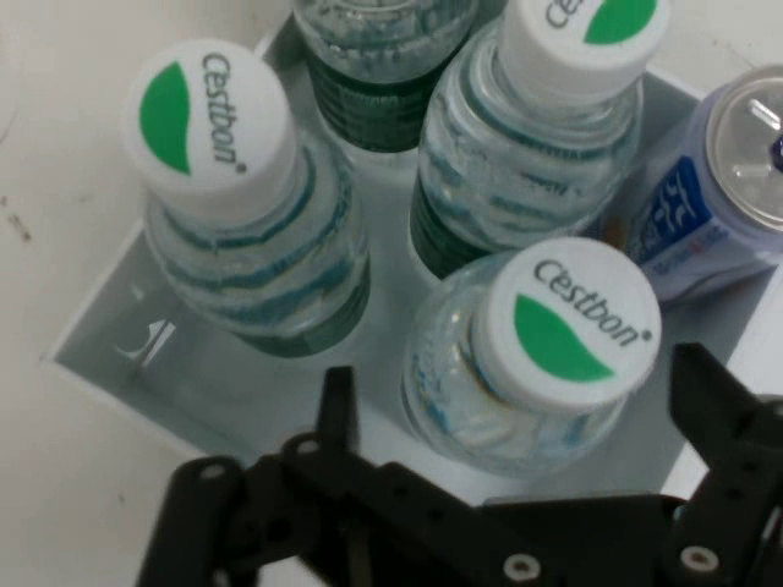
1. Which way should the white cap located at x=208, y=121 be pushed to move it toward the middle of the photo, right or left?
Right.
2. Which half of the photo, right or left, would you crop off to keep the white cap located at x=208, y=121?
Right.
